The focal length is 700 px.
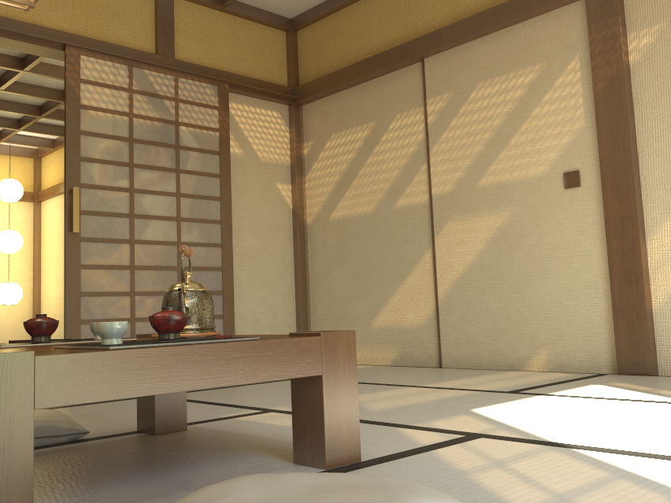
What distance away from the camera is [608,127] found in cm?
401

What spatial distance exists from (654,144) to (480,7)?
157 centimetres

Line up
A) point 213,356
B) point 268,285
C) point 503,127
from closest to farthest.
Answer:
point 213,356 → point 503,127 → point 268,285

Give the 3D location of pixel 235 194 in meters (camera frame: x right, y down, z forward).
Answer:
(-0.80, -0.46, 5.59)

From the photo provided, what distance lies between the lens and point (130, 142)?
16.0ft

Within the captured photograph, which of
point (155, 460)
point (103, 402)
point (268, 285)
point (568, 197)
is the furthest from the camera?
point (268, 285)

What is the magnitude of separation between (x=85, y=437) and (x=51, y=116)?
271 inches

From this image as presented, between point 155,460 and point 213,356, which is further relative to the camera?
point 155,460

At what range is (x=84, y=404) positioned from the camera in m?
3.41

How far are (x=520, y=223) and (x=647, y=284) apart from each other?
2.89ft

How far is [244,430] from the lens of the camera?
246 cm

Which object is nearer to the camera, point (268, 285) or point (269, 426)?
point (269, 426)

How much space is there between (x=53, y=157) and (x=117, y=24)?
5620 mm

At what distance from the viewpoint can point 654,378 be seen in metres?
3.66

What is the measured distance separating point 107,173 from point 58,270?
220 inches

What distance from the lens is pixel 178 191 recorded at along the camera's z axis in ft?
16.7

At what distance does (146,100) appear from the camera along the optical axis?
16.4 ft

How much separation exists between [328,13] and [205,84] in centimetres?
125

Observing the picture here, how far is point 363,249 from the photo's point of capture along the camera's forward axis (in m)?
5.52

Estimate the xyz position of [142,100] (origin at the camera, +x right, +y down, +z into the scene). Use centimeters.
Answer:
(-139, -109, 497)

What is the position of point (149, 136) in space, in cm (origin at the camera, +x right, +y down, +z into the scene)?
(-134, -83, 498)

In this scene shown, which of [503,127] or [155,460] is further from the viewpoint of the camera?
[503,127]

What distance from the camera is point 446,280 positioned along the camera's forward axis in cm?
489
